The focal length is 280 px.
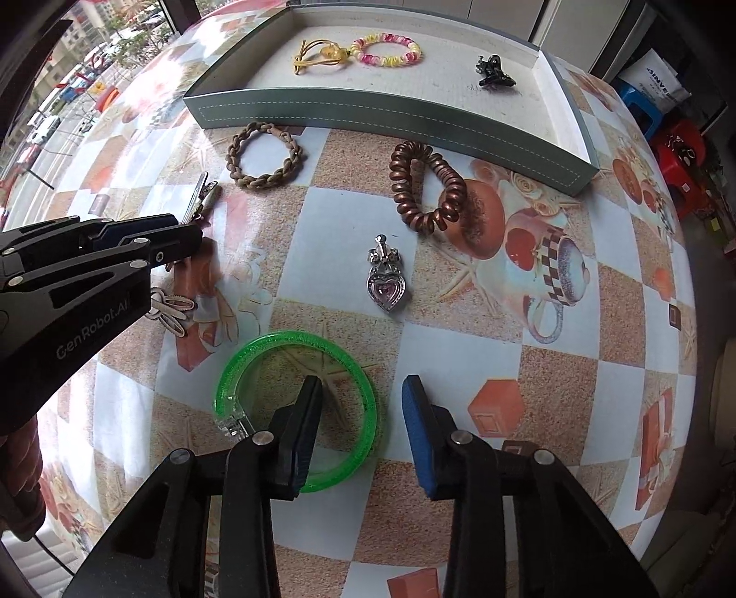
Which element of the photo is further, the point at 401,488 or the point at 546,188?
the point at 546,188

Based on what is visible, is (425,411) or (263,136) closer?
(425,411)

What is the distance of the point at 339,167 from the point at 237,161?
0.068 meters

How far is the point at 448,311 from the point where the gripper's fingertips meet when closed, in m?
0.057

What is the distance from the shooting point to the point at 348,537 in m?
0.112

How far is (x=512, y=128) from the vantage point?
0.116m

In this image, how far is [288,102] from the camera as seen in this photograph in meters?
0.135

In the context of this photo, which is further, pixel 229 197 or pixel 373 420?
pixel 229 197

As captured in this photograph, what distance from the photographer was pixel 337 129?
0.157m

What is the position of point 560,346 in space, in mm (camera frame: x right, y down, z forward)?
(112, 18, 129)

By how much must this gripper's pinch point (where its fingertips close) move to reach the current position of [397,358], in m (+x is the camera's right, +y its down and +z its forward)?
(0.016, -0.016, 0.001)

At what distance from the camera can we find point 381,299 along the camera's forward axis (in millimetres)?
131

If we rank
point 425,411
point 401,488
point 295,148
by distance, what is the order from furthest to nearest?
point 295,148 > point 401,488 > point 425,411

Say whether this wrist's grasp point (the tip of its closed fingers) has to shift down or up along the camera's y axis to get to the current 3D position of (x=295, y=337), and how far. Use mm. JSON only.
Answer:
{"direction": "up", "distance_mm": 26}

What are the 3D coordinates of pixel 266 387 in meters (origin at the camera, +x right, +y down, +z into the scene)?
(-0.045, 0.035, 0.128)

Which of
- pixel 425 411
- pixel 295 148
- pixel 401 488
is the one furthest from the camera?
pixel 295 148

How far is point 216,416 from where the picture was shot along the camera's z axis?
118mm

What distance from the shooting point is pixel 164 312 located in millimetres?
134

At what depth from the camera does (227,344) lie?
132 millimetres

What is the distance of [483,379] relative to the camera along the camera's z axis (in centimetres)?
12.7

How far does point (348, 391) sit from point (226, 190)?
0.138m

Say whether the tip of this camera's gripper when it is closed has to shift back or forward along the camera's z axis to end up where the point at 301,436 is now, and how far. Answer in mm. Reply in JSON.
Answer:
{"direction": "back", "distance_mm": 50}

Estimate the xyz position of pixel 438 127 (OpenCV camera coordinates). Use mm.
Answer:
(46, -110, 136)

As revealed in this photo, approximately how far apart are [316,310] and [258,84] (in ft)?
0.673

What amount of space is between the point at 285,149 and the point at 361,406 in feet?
0.516

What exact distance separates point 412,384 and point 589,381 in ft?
0.385

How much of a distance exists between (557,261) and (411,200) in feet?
0.318
